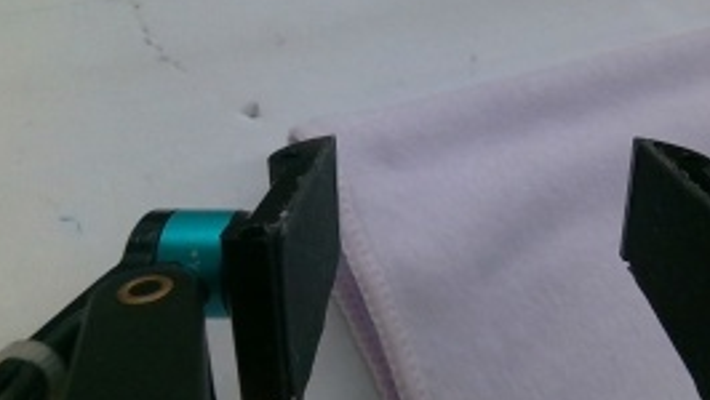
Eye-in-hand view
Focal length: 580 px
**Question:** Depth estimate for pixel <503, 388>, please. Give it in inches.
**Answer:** About 5.8 inches

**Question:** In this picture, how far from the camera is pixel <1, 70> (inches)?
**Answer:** About 7.3 inches

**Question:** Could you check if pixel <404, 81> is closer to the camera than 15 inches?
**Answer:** Yes

